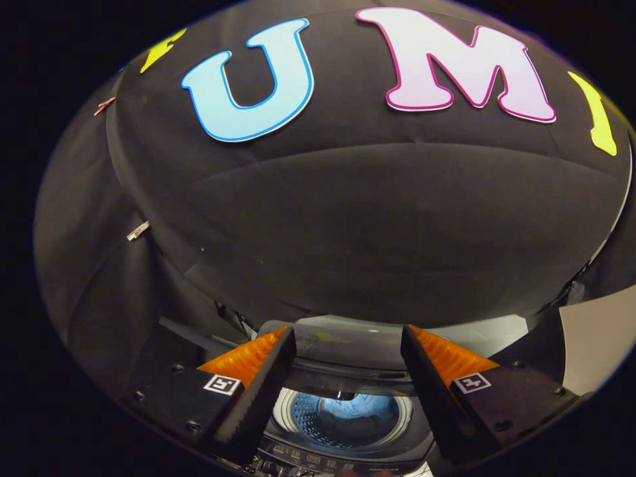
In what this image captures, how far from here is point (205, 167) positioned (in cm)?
38.9

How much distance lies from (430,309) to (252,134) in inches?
23.22

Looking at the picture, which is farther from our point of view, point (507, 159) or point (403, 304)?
point (403, 304)

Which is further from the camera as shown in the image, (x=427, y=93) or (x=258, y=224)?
(x=258, y=224)

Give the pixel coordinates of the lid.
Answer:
[346,348]

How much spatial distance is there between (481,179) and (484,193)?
3.0 cm

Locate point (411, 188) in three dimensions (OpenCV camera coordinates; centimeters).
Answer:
(14.2, -9.1, 30.7)

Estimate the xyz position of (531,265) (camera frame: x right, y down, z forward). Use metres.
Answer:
(0.461, 0.063, 0.297)

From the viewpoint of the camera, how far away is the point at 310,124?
28.9 cm

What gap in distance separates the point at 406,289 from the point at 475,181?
1.021ft

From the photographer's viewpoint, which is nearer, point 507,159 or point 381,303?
point 507,159

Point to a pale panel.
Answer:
[611, 332]

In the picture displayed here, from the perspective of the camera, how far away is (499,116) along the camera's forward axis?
0.176 metres

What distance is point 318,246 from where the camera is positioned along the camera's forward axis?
44.7 cm

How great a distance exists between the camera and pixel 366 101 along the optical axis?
0.242 m

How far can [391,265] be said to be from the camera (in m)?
0.425

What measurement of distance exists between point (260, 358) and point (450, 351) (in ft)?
0.345

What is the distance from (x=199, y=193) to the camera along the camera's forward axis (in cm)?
44.2

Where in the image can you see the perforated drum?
(313, 417)

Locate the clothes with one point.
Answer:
(352, 406)

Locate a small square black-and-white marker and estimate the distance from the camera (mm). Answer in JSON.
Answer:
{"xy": [222, 385], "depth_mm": 62}

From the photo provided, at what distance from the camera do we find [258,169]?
1.192ft

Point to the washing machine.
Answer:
(346, 434)
